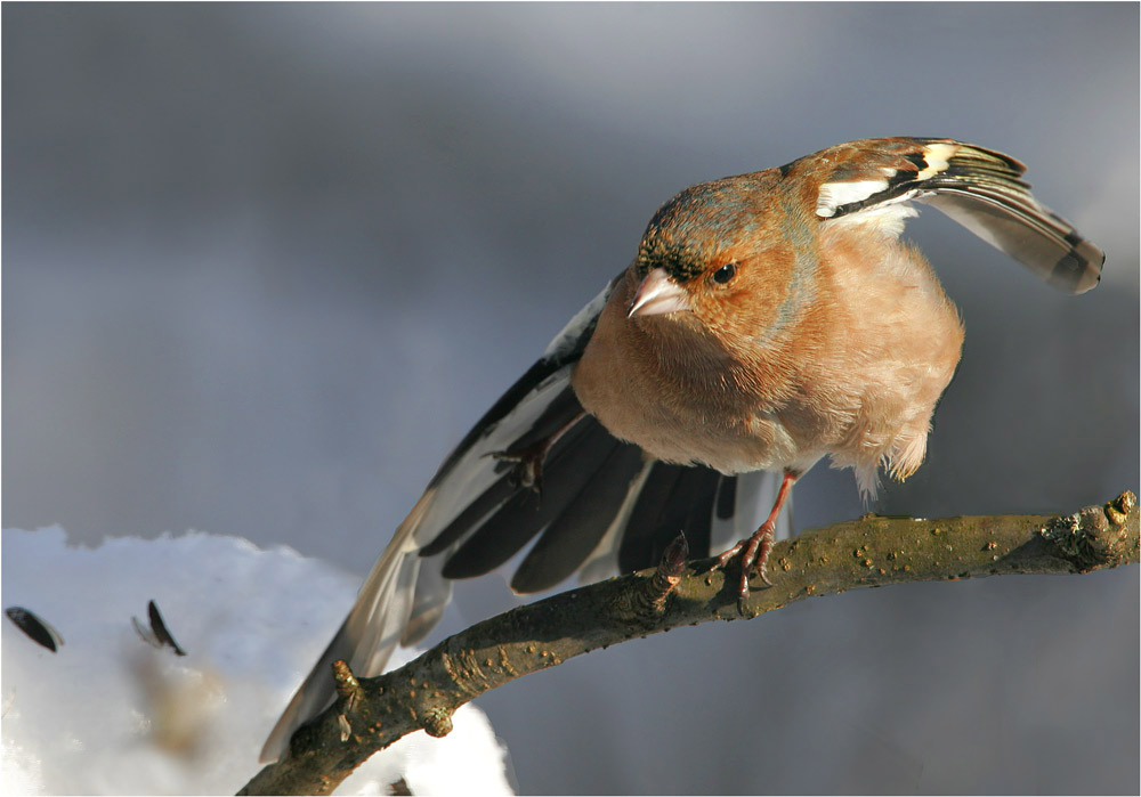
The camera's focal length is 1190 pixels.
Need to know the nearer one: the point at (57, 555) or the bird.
The bird
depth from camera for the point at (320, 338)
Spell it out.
Two hundred eighty-four millimetres
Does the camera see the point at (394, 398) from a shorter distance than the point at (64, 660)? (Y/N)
N
